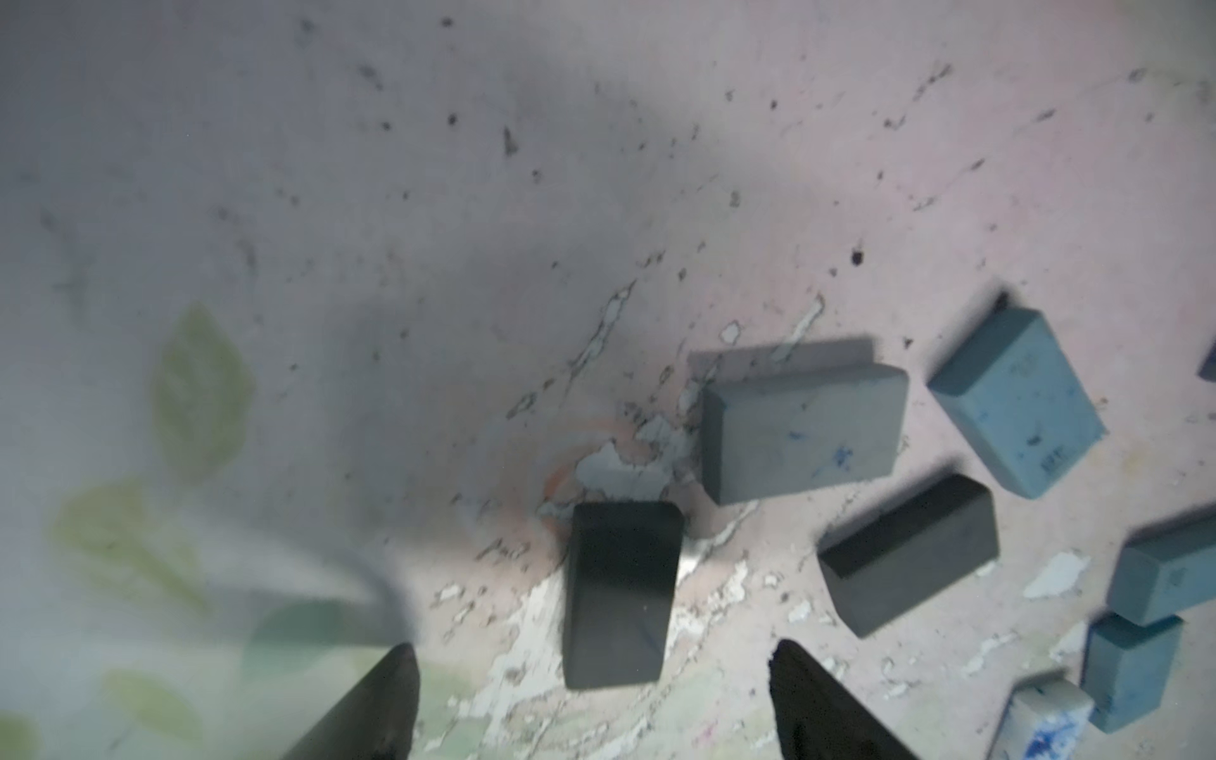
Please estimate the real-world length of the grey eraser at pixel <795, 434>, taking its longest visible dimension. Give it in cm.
4.5 cm

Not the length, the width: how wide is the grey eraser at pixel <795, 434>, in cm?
2.5 cm

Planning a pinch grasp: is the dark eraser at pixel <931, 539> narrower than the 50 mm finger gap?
yes

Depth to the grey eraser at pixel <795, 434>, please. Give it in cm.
9.0 cm

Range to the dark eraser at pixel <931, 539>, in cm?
10.8 cm

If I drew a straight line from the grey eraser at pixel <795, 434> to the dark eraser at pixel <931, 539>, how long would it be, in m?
0.054 m

